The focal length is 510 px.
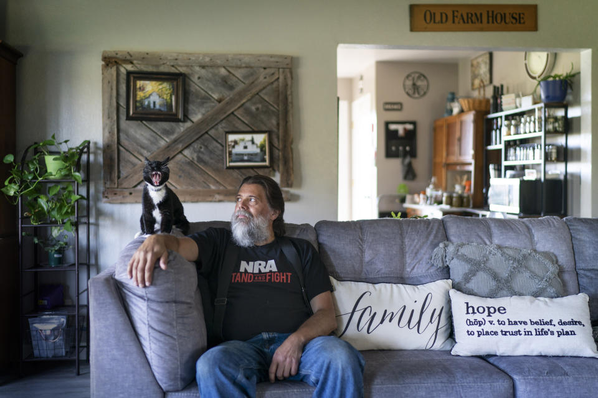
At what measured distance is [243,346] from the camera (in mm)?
1858

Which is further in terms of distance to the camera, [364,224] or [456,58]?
[456,58]

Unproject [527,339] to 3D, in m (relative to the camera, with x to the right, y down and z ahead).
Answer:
(0.93, 0.57, 2.08)

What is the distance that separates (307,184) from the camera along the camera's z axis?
141 inches

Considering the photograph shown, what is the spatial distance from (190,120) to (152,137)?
10.9 inches

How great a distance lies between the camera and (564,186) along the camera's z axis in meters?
4.61

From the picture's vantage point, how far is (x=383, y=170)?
744 centimetres

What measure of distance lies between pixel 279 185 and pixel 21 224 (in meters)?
1.61

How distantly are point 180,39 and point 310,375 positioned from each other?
2.49 meters

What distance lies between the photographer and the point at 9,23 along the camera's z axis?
3.29m

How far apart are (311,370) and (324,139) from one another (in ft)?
6.77

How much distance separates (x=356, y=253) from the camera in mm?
2412

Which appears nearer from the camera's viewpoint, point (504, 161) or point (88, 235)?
point (88, 235)

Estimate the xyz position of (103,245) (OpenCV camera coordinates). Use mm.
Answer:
(-1288, 309, 3375)

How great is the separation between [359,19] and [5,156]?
7.97 ft

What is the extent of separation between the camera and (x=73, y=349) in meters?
3.26

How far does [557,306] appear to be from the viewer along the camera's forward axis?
7.12ft

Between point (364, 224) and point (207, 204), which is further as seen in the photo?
point (207, 204)

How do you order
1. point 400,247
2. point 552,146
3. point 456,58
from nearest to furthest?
point 400,247 → point 552,146 → point 456,58

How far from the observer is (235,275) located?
2102 millimetres

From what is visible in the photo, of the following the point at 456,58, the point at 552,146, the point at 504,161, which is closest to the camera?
the point at 552,146

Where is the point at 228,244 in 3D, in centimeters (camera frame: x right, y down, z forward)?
(-30, 20, 220)

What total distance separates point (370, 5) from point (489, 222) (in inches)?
72.6
